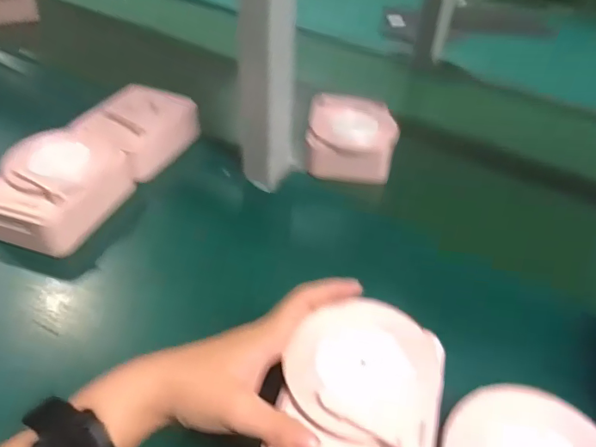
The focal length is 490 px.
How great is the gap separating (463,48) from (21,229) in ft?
2.523

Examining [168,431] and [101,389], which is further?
[168,431]

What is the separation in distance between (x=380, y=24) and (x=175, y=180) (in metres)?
0.618

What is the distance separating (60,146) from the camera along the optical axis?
1.655ft

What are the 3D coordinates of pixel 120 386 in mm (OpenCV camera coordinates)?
(-101, 93, 279)

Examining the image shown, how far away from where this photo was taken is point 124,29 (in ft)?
5.646

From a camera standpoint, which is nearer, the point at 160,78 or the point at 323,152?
the point at 323,152

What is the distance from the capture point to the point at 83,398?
0.278 meters

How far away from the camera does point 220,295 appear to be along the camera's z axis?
57.3 centimetres

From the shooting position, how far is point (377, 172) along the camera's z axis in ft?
1.855

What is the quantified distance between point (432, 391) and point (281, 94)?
0.305m

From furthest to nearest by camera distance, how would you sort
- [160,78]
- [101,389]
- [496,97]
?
[160,78] → [496,97] → [101,389]

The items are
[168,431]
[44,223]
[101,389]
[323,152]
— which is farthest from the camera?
[323,152]

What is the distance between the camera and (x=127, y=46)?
68.81 inches

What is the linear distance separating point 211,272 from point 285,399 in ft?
0.906

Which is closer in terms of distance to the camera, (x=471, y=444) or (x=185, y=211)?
(x=471, y=444)

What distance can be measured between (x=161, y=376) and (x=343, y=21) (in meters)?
0.868

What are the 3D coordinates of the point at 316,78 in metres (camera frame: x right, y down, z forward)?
(0.037, -0.301, 1.012)

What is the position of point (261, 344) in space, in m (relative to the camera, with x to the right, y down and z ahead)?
(-0.023, 0.078, 0.315)

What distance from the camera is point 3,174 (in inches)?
18.49

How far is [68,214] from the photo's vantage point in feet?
1.457

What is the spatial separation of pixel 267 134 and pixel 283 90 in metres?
0.047

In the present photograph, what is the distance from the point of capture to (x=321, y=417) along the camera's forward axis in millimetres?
296
